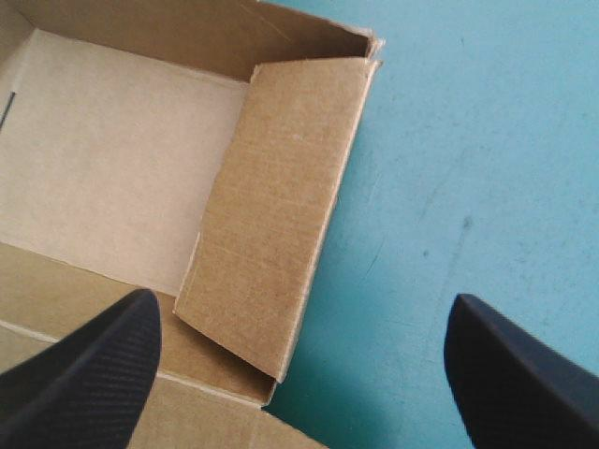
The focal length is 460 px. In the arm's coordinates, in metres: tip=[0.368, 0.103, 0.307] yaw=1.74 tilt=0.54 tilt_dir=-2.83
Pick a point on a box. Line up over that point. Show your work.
Box: pixel (178, 133)
Going straight down, the gripper lands at: (323, 298)
Error right in the image: about -0.116 m
Error up in the image: about 0.125 m
Image right, in the arm's axes = (cos(yaw), sin(yaw)) = (cos(1.74), sin(1.74)) = (-0.168, 0.986)
Image up, in the arm's axes = (-sin(yaw), cos(yaw)) = (-0.986, -0.168)
Move = error right * image right + error up * image up = -0.116 * (-0.168, 0.986) + 0.125 * (-0.986, -0.168) = (-0.104, -0.135) m
New position = tip + move = (0.368, 0.103) + (-0.104, -0.135) = (0.264, -0.032) m
Length of the move = sqrt((-0.104)^2 + (-0.135)^2) = 0.170 m
Already lined up (within 0.02 m)? 0.170 >= 0.02, so no
